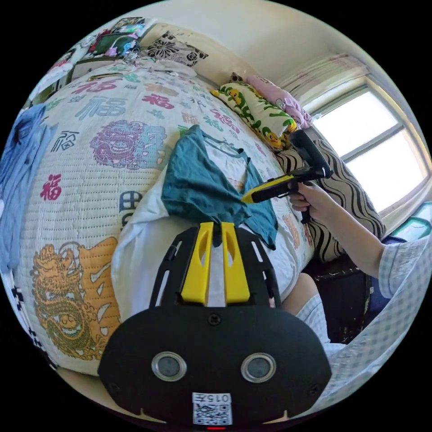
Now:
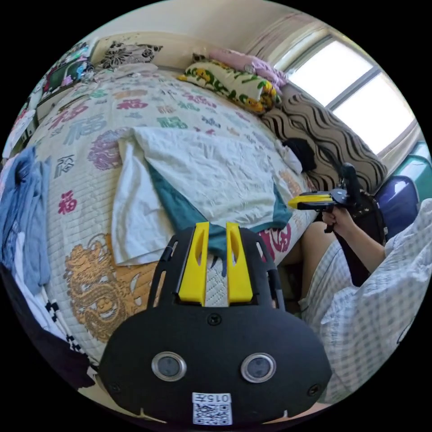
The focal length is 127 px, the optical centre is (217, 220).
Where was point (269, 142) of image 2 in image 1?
hidden
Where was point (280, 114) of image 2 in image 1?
[295, 156]
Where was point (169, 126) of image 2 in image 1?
hidden
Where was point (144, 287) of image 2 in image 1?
[112, 319]
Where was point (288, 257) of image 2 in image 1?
hidden
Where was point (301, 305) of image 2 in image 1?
hidden
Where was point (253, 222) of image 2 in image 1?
hidden
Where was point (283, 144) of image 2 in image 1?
hidden
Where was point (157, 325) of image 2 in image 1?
on the gripper
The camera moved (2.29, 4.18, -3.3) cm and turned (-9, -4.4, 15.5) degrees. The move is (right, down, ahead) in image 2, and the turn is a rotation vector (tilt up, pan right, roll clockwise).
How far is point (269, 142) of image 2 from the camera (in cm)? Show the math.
Same point in image 1: hidden, so can't triangulate
Depth by eye ≈ 69.3 cm
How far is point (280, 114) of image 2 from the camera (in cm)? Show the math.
Same point in image 1: (295, 156)
Lens distortion: too large to triangulate
Depth by eye ≈ 83.6 cm
